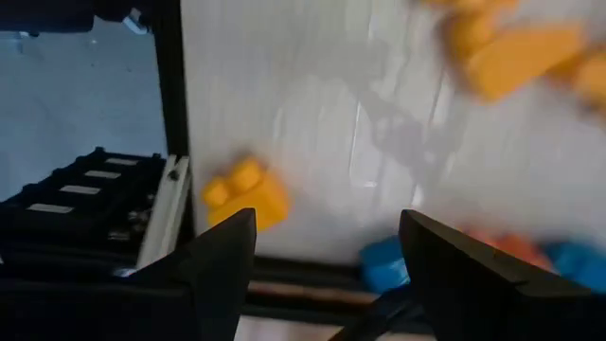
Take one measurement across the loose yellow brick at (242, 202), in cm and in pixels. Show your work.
Actual span ≈ 7.5 cm
Opposite edges: (209, 226), (279, 176)
Apparent span = √((279 - 209)² + (226 - 176)²) = 86 px
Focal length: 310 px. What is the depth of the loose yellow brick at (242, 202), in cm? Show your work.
Depth = focal length × actual span / apparent span = 310 × 7.5 / 86 = 27.0 cm
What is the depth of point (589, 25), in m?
0.21
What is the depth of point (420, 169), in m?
0.27
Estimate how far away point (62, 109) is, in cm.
107.5
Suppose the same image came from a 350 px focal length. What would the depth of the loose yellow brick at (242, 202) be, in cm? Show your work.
Depth = focal length × actual span / apparent span = 350 × 7.5 / 86 = 30.5 cm
